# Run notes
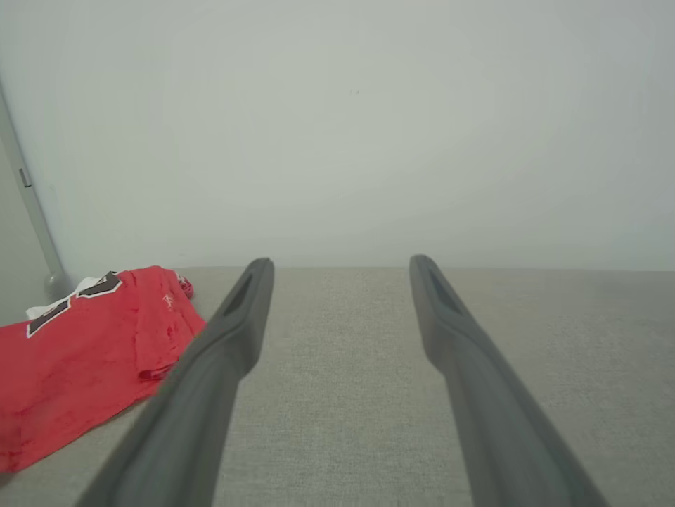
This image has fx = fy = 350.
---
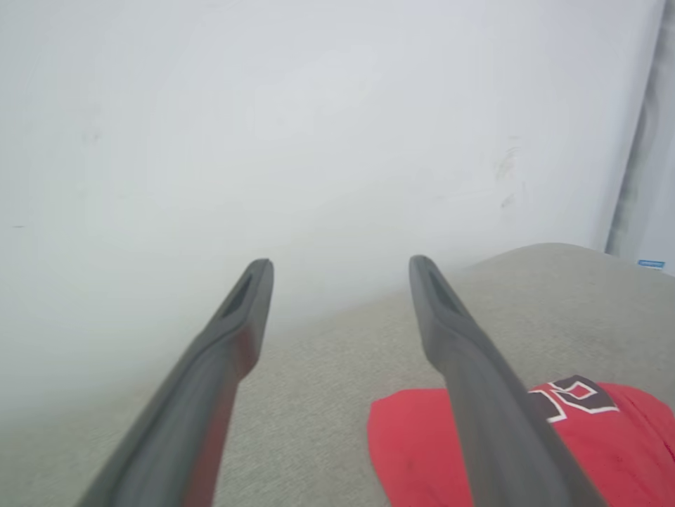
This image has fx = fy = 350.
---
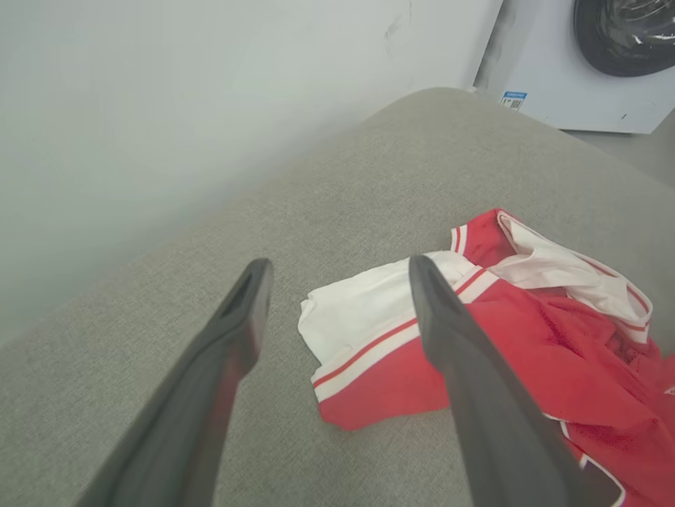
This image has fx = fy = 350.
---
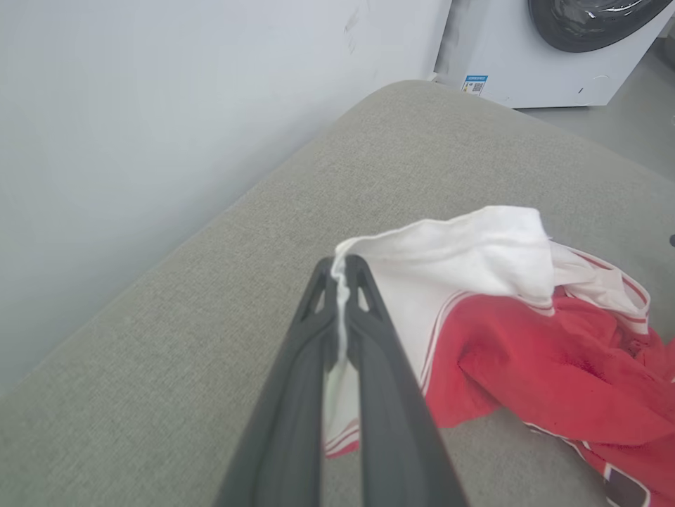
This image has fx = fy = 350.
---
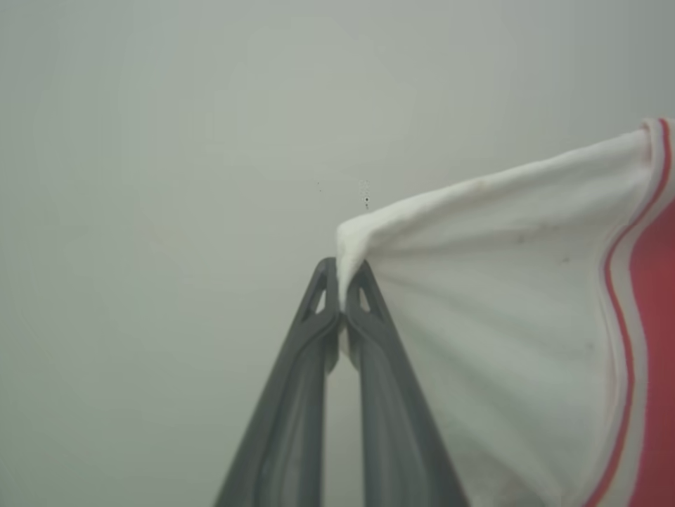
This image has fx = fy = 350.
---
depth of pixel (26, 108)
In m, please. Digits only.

0.513

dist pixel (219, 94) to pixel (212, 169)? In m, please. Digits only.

0.125

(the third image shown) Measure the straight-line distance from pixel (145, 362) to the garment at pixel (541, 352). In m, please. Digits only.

0.277

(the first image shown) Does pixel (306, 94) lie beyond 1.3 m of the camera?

no

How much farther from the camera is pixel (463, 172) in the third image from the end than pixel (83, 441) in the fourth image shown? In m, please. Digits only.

0.188

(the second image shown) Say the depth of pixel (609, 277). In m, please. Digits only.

0.488

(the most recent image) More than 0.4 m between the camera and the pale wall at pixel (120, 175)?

yes

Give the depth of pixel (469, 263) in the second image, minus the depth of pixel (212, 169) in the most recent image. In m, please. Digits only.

0.186

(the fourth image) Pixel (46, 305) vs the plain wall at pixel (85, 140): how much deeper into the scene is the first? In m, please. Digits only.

0.060

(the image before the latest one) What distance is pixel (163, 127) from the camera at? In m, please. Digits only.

0.387

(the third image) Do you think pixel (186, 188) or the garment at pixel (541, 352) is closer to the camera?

garment at pixel (541, 352)

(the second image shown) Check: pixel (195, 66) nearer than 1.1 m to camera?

yes

